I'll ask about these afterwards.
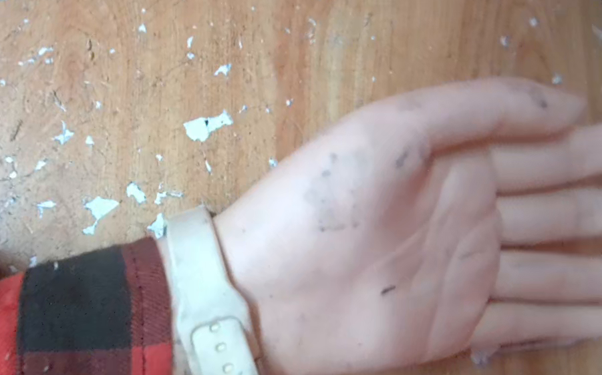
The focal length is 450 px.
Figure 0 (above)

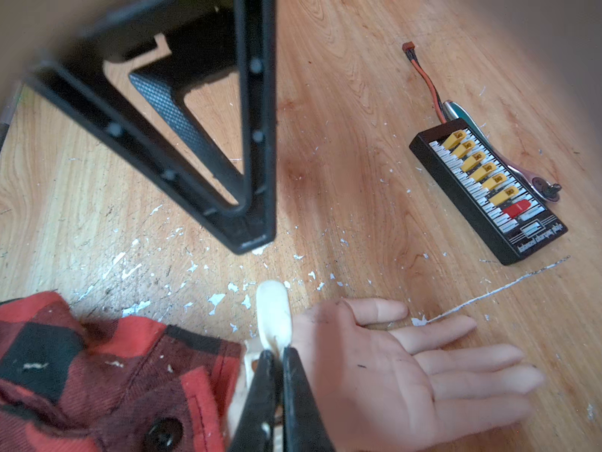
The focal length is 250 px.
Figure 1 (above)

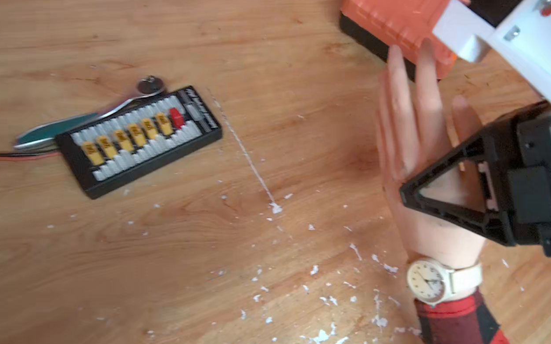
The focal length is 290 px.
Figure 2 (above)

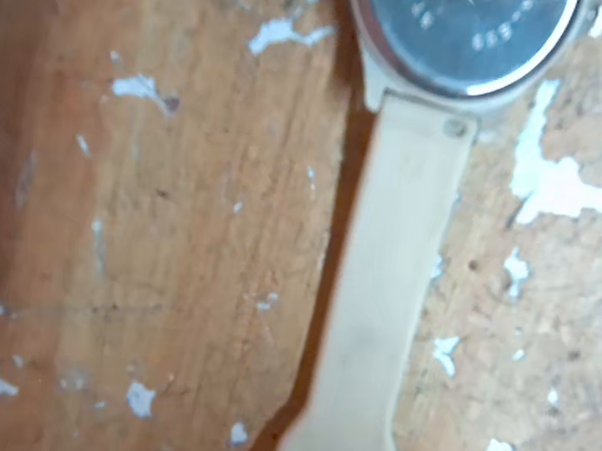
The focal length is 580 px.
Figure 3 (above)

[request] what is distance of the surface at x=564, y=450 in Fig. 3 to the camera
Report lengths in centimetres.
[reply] About 9.7 cm
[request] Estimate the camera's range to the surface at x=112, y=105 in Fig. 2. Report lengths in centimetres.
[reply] About 37.2 cm
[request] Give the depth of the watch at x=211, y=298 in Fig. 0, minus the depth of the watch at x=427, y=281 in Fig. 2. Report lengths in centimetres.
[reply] -9.8 cm
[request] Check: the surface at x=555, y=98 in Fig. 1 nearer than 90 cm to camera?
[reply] Yes
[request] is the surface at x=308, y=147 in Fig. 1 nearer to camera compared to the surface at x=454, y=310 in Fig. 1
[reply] No
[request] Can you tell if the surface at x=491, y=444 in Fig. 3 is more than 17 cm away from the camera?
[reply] No
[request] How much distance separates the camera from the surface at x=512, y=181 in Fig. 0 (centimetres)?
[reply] About 16.3 cm
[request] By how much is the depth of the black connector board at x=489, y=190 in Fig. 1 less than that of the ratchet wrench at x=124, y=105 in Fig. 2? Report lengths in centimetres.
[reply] 10.1 cm
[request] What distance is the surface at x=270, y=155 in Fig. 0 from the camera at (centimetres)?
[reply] About 19.2 cm
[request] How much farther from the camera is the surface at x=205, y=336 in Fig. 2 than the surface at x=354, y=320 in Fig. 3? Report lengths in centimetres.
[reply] 17.3 cm
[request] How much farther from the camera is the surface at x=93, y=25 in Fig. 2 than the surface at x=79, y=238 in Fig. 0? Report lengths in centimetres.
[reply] 26.7 cm
